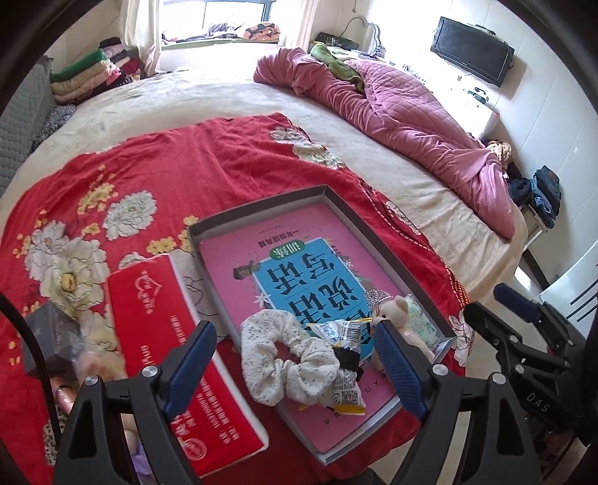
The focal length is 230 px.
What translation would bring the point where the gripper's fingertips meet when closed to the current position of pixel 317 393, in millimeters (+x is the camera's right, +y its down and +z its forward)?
(16, 70, 28)

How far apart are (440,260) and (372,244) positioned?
0.140m

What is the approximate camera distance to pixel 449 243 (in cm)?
38.8

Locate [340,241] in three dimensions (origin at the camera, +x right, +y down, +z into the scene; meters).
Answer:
(0.063, -0.028, 0.328)

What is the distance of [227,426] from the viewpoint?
0.381ft

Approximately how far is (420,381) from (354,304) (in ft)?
0.688

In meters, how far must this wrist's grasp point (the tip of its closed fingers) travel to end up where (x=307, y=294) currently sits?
0.140

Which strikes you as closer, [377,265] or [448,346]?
[448,346]

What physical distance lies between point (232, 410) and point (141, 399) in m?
0.091

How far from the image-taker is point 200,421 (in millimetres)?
113

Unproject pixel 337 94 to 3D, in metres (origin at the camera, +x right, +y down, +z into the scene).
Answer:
(0.144, -0.590, 0.646)

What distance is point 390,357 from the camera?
3.59 inches

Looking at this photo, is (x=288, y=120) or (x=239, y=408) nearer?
(x=239, y=408)

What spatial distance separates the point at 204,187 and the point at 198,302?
0.679 ft

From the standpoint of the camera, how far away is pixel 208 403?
123 mm

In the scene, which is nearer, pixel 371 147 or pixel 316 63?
pixel 371 147

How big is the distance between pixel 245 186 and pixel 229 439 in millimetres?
356

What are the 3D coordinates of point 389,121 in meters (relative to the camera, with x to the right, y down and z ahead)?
(0.280, -0.420, 0.560)

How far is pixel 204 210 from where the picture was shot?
0.325 meters

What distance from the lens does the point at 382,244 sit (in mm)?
303

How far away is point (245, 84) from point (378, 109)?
0.620 meters

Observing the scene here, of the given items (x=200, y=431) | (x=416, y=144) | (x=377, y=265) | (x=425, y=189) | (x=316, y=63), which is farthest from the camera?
(x=316, y=63)

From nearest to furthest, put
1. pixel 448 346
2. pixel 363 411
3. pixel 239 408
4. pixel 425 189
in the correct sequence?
pixel 239 408
pixel 363 411
pixel 448 346
pixel 425 189

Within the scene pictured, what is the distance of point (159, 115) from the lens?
1.743ft

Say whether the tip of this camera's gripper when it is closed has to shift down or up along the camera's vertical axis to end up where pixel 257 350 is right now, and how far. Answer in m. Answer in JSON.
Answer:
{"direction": "down", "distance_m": 0.041}

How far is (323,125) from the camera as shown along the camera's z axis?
0.603 metres

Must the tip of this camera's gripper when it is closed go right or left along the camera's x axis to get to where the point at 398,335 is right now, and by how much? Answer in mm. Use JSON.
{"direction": "right", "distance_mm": 47}
